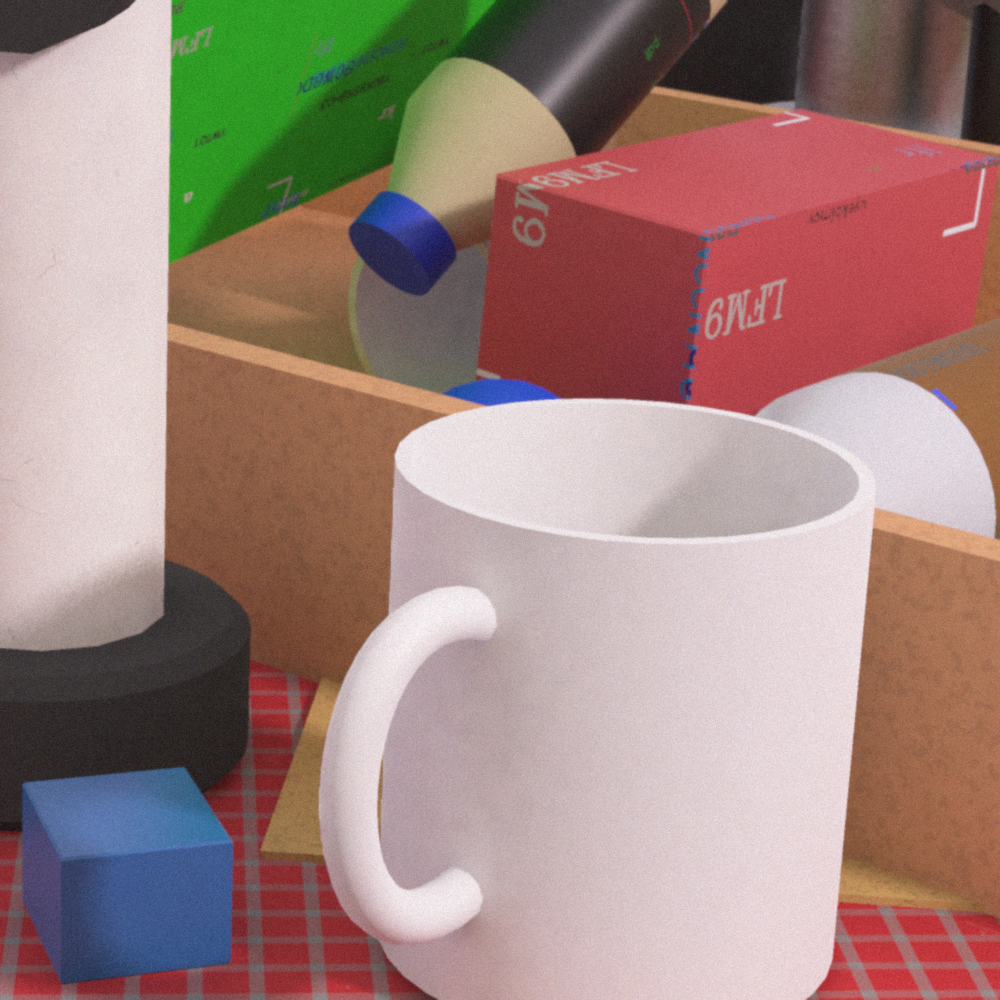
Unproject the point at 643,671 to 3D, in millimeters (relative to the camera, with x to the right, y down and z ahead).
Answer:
(25, 30, 501)

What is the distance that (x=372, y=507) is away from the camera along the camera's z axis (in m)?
0.667

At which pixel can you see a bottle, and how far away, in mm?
(513, 118), 831 mm

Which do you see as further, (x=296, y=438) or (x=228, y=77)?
(x=228, y=77)

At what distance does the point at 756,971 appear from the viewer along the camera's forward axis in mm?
529

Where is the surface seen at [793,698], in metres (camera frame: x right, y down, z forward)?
(0.053, 0.036, 0.514)

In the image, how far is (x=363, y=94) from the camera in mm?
937

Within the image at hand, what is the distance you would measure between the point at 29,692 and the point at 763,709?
0.164 meters

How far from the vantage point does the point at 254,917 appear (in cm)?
56.9

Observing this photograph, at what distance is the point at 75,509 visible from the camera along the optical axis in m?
0.598

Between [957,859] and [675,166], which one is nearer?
[957,859]

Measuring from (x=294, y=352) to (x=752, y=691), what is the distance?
0.478 metres

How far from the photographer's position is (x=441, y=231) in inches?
32.69

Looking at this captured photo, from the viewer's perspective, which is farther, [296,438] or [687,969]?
[296,438]

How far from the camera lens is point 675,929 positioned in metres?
0.518

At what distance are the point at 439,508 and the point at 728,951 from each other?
97 millimetres

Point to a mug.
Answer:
(606, 706)

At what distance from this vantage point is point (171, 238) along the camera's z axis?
0.897 meters

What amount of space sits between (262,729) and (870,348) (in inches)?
10.05
